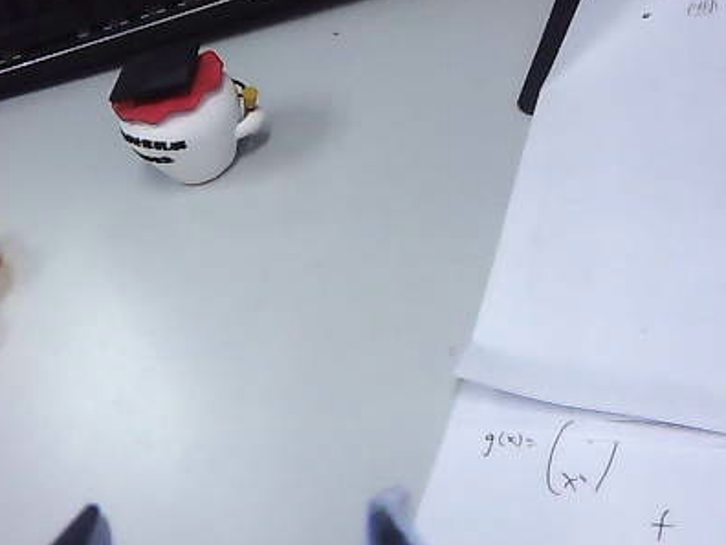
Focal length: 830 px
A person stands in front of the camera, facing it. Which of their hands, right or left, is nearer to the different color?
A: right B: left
A
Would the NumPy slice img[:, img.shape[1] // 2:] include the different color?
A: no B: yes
A
